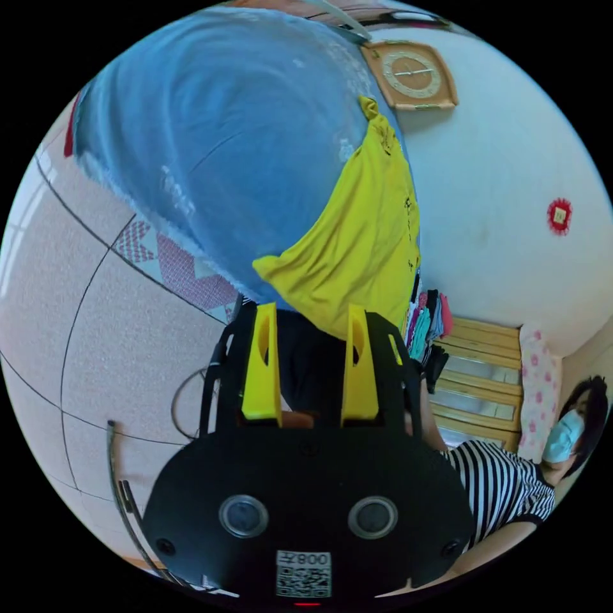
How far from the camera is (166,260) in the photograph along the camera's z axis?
0.490 meters

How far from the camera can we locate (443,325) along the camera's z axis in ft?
4.970

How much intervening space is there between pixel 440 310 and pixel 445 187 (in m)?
1.179

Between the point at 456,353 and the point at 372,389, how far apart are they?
104.94 inches

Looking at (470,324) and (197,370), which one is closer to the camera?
(197,370)

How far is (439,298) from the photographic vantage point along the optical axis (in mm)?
1660

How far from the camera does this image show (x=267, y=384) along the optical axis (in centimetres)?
7.1

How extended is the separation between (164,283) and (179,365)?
1.050 feet

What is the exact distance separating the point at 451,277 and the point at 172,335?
231.8cm

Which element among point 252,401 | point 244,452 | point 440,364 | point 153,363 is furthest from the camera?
point 440,364

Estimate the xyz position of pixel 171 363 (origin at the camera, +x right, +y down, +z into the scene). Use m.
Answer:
(-0.531, 0.196, 0.552)

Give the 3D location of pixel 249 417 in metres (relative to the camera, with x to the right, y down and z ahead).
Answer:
(-0.024, 0.041, 0.061)

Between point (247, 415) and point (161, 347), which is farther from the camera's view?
point (161, 347)

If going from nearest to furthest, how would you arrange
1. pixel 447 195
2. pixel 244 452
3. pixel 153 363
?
pixel 244 452
pixel 153 363
pixel 447 195

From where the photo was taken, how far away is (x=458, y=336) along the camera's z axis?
1.925m

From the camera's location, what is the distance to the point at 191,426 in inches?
24.66

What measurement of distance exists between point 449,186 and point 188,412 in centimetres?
205.8

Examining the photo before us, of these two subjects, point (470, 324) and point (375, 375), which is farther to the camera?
point (470, 324)

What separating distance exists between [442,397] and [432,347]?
817 millimetres

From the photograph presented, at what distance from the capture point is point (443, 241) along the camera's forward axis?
1278mm

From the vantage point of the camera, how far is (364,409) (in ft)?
0.204

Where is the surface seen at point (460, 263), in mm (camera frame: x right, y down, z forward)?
(1479, -473, 1348)

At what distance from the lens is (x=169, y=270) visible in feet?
1.654
